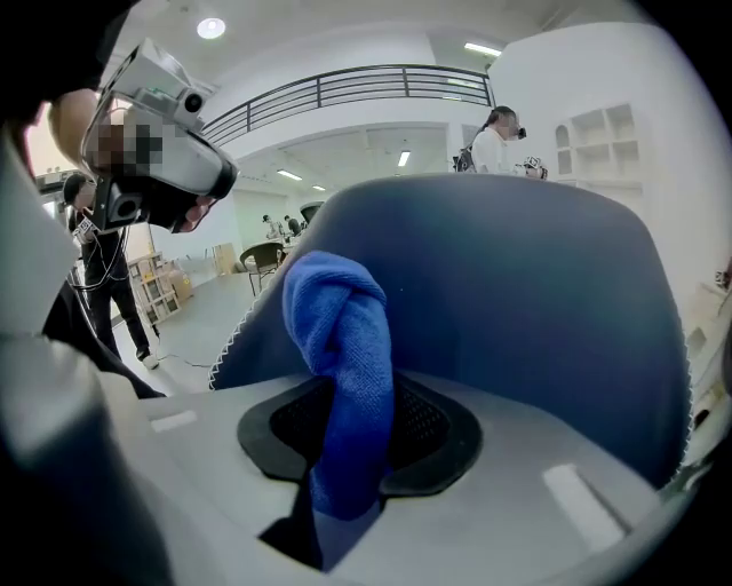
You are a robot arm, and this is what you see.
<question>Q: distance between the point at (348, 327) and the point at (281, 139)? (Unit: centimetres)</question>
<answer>380.4 centimetres</answer>
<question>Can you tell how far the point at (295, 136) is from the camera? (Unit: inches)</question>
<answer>91.0 inches</answer>
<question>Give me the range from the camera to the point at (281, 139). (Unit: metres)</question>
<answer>2.342 metres</answer>
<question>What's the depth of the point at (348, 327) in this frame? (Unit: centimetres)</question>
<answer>8.9 centimetres</answer>
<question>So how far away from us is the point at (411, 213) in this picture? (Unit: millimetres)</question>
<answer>106 millimetres</answer>
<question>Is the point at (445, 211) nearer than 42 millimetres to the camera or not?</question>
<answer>No</answer>
